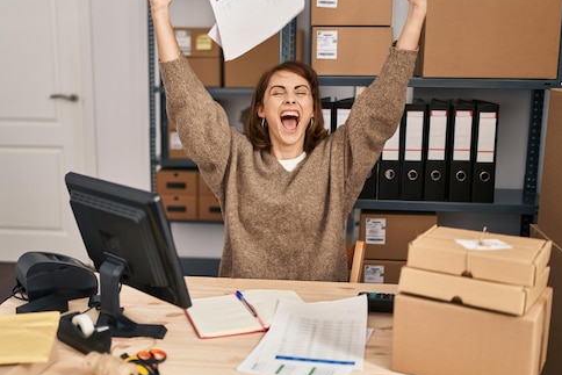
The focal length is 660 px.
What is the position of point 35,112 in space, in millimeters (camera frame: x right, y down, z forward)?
(-1476, -454, 3887)

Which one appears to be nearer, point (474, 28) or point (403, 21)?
point (474, 28)

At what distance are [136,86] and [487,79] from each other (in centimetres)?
206

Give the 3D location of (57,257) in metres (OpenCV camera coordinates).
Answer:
(-0.54, 0.17, 1.57)

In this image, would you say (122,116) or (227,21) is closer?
(227,21)

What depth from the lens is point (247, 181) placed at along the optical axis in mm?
1869

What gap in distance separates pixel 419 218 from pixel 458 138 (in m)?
0.36

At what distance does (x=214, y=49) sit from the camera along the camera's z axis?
3.26 meters

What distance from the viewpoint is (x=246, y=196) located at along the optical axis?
1.87 metres

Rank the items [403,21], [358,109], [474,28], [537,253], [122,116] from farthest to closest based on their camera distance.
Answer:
[122,116] > [403,21] > [474,28] > [358,109] > [537,253]

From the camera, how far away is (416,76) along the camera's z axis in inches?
105

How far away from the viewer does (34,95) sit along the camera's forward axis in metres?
3.87

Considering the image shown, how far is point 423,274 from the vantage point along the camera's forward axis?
46.2 inches

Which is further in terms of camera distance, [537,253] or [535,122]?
[535,122]

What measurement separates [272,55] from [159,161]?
84cm

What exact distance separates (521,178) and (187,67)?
5.63ft

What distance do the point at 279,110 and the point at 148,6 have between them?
1905 mm

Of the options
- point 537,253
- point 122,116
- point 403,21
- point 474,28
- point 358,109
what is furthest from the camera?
point 122,116

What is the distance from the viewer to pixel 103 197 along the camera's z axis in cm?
128

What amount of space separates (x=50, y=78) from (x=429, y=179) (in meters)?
2.37

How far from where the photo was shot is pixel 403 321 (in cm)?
119

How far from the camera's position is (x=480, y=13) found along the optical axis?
2.45 metres

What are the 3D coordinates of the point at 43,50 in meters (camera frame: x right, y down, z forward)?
(-1.40, -0.81, 3.82)
